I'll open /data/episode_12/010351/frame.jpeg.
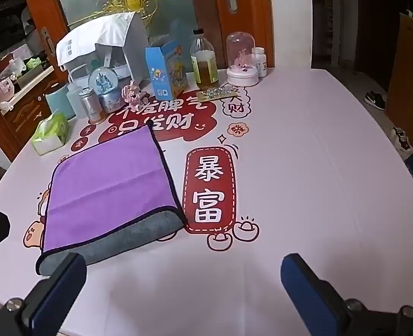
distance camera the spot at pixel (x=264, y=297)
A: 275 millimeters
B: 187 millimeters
A
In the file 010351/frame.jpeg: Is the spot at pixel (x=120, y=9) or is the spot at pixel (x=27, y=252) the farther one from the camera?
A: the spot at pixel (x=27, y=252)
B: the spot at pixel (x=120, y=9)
B
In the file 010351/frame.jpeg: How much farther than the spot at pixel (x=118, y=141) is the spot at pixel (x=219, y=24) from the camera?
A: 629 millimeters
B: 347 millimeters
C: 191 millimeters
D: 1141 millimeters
C
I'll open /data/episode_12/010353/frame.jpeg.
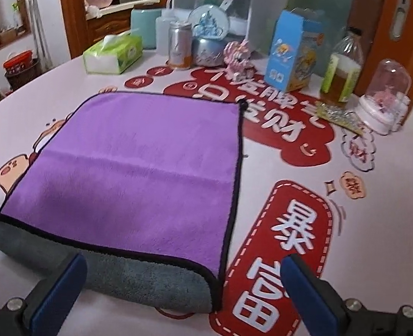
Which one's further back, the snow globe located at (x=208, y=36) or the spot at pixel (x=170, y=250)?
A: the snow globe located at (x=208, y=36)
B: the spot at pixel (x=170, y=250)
A
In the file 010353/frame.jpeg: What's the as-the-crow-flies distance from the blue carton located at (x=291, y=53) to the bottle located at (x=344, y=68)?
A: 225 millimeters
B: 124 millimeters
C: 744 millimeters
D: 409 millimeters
B
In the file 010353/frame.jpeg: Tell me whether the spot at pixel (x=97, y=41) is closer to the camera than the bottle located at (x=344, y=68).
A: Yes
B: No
B
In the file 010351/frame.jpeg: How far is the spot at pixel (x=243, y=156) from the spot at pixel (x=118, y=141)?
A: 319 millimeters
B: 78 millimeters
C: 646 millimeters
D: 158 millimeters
A
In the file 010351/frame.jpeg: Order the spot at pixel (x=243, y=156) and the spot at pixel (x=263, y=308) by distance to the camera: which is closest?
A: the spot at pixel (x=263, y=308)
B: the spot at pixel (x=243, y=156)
A
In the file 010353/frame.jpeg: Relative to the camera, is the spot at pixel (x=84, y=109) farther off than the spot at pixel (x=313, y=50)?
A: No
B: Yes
A
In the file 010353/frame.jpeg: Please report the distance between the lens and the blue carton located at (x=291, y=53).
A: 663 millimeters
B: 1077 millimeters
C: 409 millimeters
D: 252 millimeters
C
